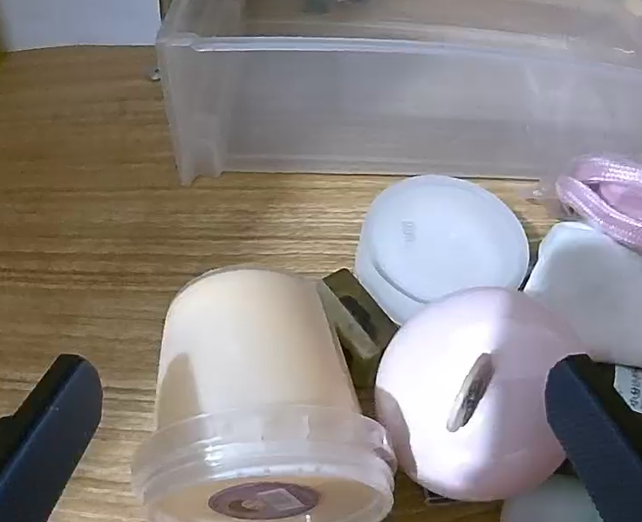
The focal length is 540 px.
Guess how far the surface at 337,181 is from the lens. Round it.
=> Roughly 25 centimetres.
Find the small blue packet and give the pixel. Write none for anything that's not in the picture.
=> none
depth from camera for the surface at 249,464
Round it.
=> Roughly 11 centimetres from the viewpoint.
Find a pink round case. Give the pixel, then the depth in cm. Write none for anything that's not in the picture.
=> 472,394, 13 centimetres
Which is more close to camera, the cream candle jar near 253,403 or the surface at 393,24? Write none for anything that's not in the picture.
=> The cream candle jar near 253,403, I think.
